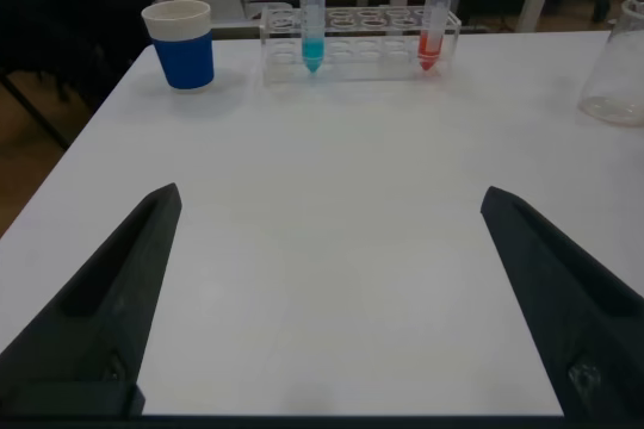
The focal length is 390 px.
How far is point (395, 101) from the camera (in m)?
0.458
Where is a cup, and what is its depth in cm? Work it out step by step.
Location: (192, 72)
Endpoints: (155, 47), (211, 44)
Size in the image = √((211 - 155)² + (47 - 44)²) = 56 px
Physical size ≈ 6.3 cm
Distance from the camera = focal length · physical size / size in the image = 390 · 6.3 / 56 = 43.9 cm
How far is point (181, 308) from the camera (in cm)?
25.9
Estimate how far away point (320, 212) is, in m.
0.323
